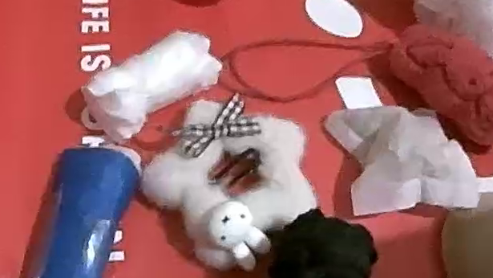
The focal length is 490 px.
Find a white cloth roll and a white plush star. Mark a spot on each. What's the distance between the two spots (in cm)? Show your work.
White cloth roll: at (152, 81), depth ≈ 17.7 cm
White plush star: at (228, 174), depth ≈ 16.9 cm
Gap in the image plane ≈ 4.3 cm
Depth gap = 17.7 - 16.9 = 0.8 cm
Straight-line distance = √(gap in the image plane² + depth gap²) = √(4.3² + 0.8²) = 4.4 cm
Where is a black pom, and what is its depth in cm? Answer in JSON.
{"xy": [321, 270], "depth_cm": 13.1}
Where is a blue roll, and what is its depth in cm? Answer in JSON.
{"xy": [76, 253], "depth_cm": 14.6}
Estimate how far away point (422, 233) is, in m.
0.179
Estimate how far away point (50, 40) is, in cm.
20.6
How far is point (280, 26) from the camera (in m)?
0.226
